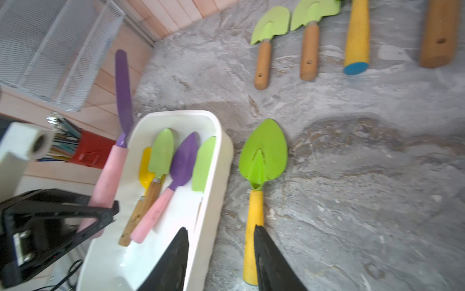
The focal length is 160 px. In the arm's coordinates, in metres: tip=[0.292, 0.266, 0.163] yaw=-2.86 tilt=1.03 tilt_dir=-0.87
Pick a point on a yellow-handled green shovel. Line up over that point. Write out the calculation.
Yellow-handled green shovel: pixel (263, 150)
Where the gripper would land: (289, 231)
Offset right in the picture ≈ -0.014 m
Offset up in the picture ≈ 0.096 m
Picture right, in the arm's axes = (cos(yaw), sin(yaw)) = (cos(-2.86), sin(-2.86)) = (-0.961, -0.278)
Picture up, in the arm's axes = (-sin(yaw), cos(yaw)) = (0.278, -0.961)
Move = offset right × picture right + offset up × picture up = -0.014 × (-0.961, -0.278) + 0.096 × (0.278, -0.961) = (0.040, -0.088) m
New position = tip + move = (0.292, 0.266) + (0.040, -0.088) = (0.332, 0.178) m
Length of the move = √(0.040² + (-0.088)²) = 0.097 m
Already lined up (within 0.02 m)? 0.097 ≥ 0.02, so no
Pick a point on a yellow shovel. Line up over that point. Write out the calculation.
Yellow shovel: pixel (144, 171)
Where the gripper would land: (289, 231)
Offset right in the picture ≈ -0.281 m
Offset up in the picture ≈ 0.103 m
Picture right, in the arm's axes = (cos(yaw), sin(yaw)) = (cos(-2.86), sin(-2.86)) = (-0.961, -0.278)
Picture up, in the arm's axes = (-sin(yaw), cos(yaw)) = (0.278, -0.961)
Move = offset right × picture right + offset up × picture up = -0.281 × (-0.961, -0.278) + 0.103 × (0.278, -0.961) = (0.299, -0.021) m
New position = tip + move = (0.292, 0.266) + (0.299, -0.021) = (0.591, 0.245) m
Length of the move = √(0.299² + (-0.021)²) = 0.300 m
Already lined up (within 0.02 m)? 0.300 ≥ 0.02, so no
